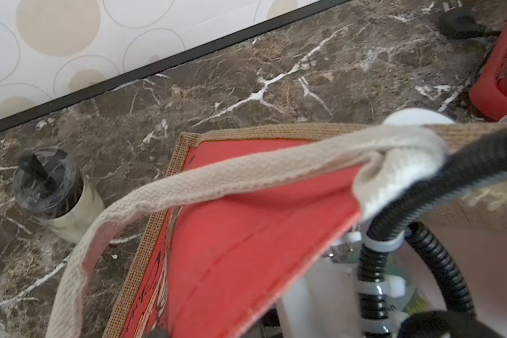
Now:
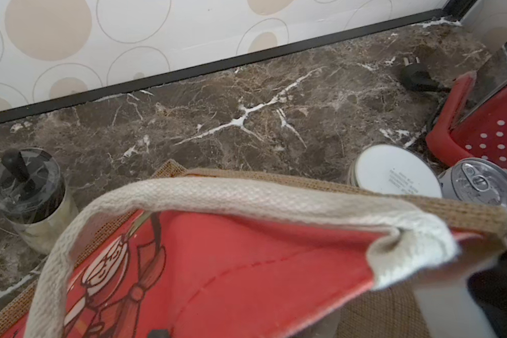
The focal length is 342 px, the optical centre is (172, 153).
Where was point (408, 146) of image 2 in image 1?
[449, 103]
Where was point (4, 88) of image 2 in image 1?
[27, 87]
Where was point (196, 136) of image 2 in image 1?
[214, 116]
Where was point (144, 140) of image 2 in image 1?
[162, 125]
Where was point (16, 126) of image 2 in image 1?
[41, 123]
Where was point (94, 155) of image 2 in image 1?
[115, 144]
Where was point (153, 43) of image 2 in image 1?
[164, 24]
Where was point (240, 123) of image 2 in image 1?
[260, 97]
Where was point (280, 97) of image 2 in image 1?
[302, 64]
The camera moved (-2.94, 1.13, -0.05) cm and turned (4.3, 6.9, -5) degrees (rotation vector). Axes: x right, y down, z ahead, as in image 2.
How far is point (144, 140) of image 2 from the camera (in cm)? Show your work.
In image 1: (162, 125)
Lens distortion: small
With the camera's turn undone = (162, 125) rotated by (-4.3, -6.9, 5) degrees = (122, 148)
Parallax in x = 122 - 144 = -22 px
Pixels from centre = 122 - 172 = -50 px
Depth = (focal length * move right - pixels from centre * move ahead) / parallax = (342 * (-2.94) - (-50) * (-0.05)) / (-22) = (-1005.48 - 2.5) / (-22) = -1007.98 / (-22) = 45.8 cm
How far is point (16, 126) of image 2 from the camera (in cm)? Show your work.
In image 1: (41, 123)
Lens distortion: small
With the camera's turn undone = (41, 123) rotated by (-4.3, -6.9, 5) degrees = (-6, 134)
Parallax in x = -6 - 16 = -22 px
Pixels from centre = -6 - 172 = -178 px
Depth = (focal length * move right - pixels from centre * move ahead) / parallax = (342 * (-2.94) - (-178) * (-0.05)) / (-22) = (-1005.48 - 8.9) / (-22) = -1014.38 / (-22) = 46.1 cm
